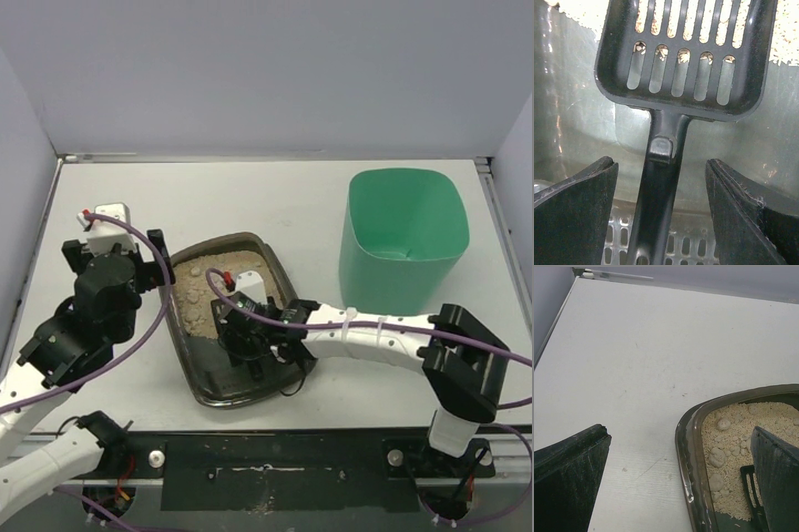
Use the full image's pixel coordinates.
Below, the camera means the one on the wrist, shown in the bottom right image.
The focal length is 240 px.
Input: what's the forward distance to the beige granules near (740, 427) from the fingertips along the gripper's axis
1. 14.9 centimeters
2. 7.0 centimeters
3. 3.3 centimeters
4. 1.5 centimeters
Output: 1. 14.9 centimeters
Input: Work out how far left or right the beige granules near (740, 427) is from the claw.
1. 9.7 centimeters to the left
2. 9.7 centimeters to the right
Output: 2. 9.7 centimeters to the right
